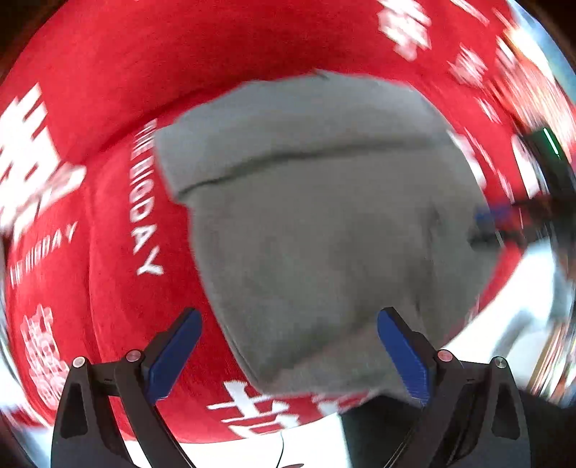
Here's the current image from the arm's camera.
[INFO] point column 223, row 180 or point column 198, row 89 nearer camera: point column 223, row 180
[INFO] depth reading for point column 265, row 131: 27 cm
[INFO] point column 231, row 137 range from camera: 27 cm
[INFO] lens-to-point column 196, row 145 distance: 27 cm
[INFO] point column 166, row 221 range from camera: 24 cm
[INFO] point column 339, row 149 depth: 25 cm
